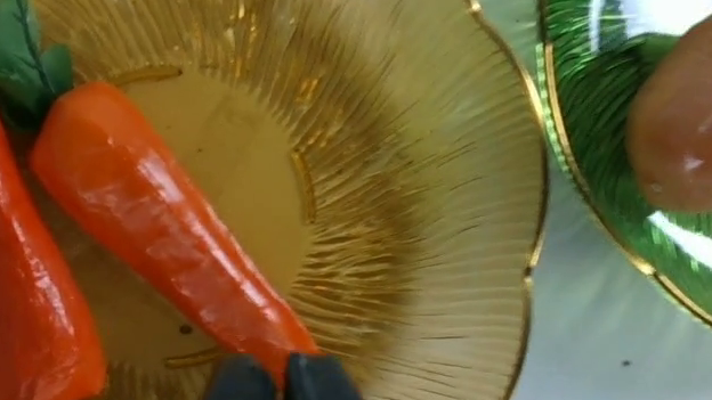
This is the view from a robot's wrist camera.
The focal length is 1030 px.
the spot at pixel (274,209) distance from lens (meters) = 0.362
the spot at pixel (696,171) distance from lens (meters) = 0.351
the spot at pixel (8,351) distance from lens (meters) = 0.293
the spot at pixel (277,332) distance from lens (meters) = 0.332
the spot at pixel (692,6) distance from lens (meters) = 0.419
the spot at pixel (475,76) distance from lens (meters) = 0.352
